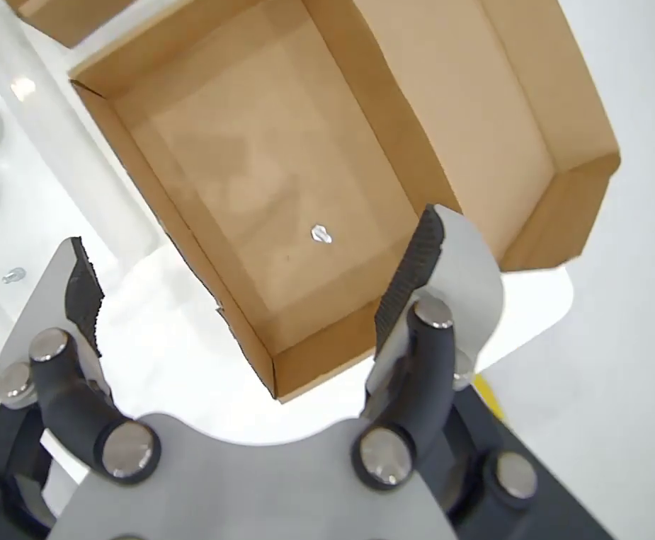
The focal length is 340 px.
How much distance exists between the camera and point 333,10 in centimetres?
25.7

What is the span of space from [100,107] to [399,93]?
24.3 cm

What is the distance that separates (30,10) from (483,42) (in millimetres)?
423

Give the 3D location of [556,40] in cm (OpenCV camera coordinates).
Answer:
(24.5, -24.1, 36.4)

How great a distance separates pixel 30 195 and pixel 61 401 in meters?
0.328

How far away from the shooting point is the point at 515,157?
373mm

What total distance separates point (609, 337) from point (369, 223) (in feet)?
4.973

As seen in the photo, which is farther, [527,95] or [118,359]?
[527,95]

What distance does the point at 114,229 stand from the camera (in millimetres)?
301

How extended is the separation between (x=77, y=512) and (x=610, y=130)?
0.530 m

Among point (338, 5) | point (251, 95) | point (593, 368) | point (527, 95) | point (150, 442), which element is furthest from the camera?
point (593, 368)

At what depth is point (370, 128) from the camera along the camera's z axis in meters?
0.327

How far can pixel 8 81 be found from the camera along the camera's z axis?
177 mm

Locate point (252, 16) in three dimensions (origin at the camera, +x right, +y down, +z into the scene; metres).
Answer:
(-0.066, -0.228, 0.272)

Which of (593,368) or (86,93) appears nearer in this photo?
(86,93)

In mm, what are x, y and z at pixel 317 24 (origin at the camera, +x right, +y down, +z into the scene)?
(-8, -223, 285)

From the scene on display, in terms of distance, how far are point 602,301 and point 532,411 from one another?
0.474m

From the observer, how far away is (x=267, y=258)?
13.34 inches

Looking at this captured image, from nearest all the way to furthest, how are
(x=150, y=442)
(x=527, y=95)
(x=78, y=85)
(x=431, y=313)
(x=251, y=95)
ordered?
(x=150, y=442) → (x=431, y=313) → (x=78, y=85) → (x=251, y=95) → (x=527, y=95)

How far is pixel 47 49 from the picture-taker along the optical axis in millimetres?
241

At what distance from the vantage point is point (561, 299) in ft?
1.429

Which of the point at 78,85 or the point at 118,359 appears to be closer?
the point at 78,85

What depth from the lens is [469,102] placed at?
325 mm
